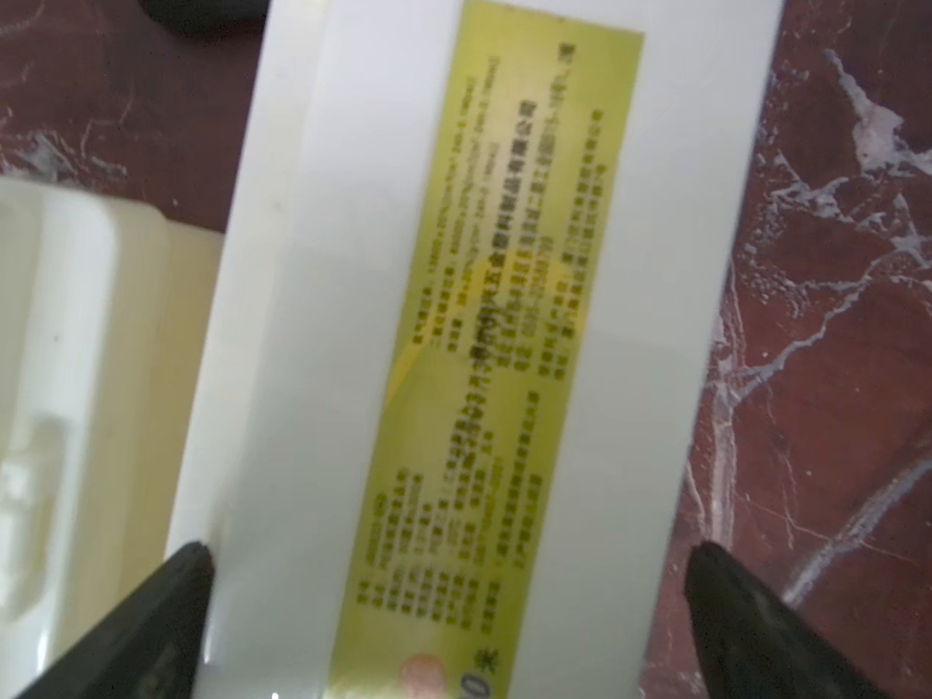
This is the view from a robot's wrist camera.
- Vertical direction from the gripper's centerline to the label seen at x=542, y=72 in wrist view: up
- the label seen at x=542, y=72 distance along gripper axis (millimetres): 26
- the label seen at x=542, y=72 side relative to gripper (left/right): right
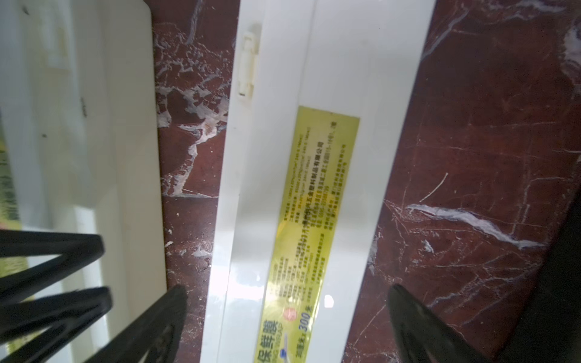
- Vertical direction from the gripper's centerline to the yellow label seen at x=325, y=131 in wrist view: up
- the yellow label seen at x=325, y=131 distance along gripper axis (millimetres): 37
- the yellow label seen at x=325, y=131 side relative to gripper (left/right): right
